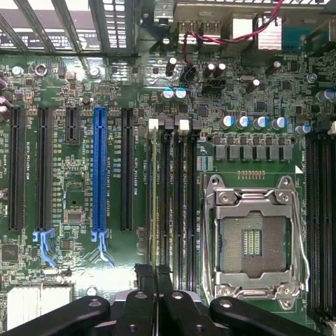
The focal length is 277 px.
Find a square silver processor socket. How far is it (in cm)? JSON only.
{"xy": [253, 238], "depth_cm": 20.8}
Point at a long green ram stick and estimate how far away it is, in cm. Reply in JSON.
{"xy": [155, 196], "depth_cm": 20.6}
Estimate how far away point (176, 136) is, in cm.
20.6
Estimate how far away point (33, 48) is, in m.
0.203
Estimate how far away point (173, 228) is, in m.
0.208
